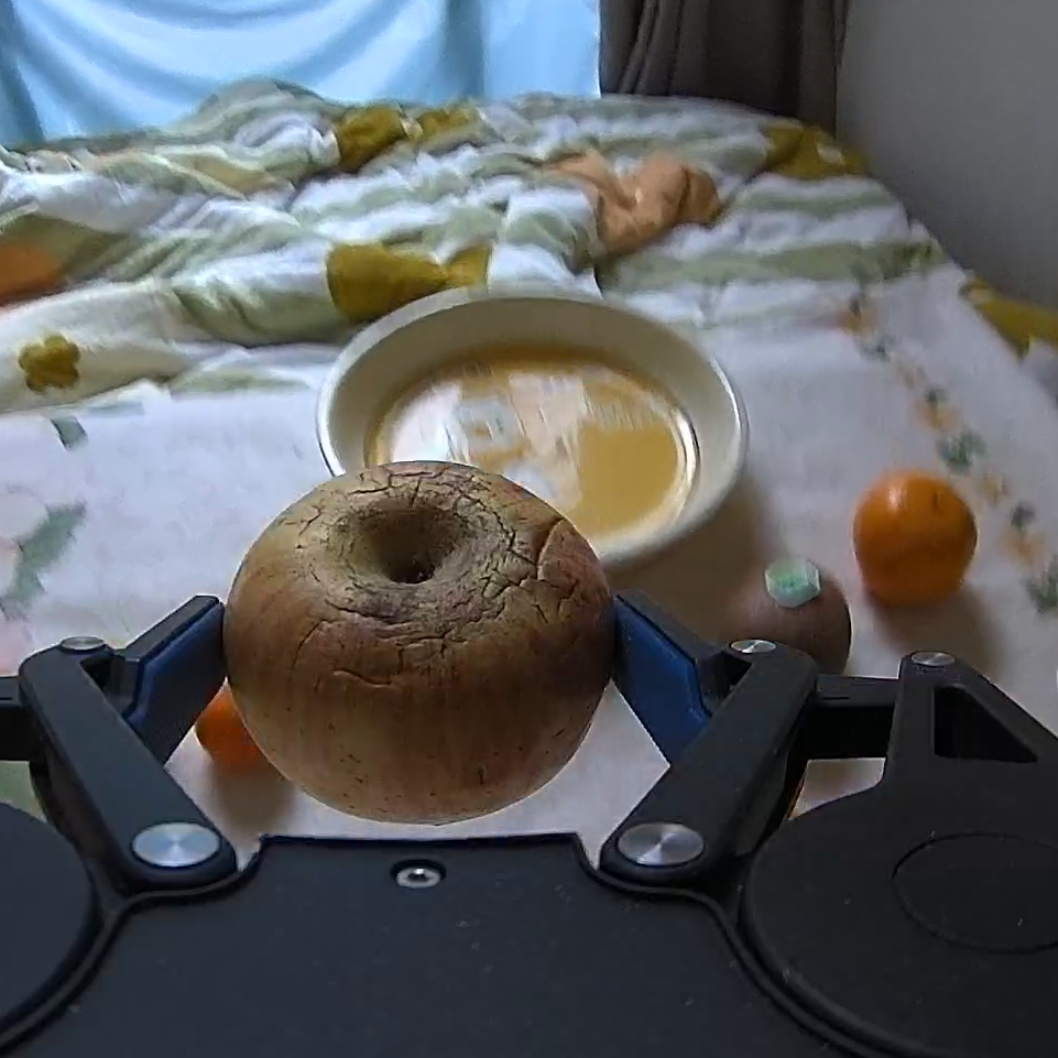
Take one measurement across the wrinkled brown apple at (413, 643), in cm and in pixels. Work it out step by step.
Real size ≈ 6.3 cm
Opposite edges: (224, 643), (612, 643)
Size in pixels = 612 - 224 = 388 px
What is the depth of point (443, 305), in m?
0.435
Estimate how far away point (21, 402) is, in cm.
72.8
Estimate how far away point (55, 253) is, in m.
0.878
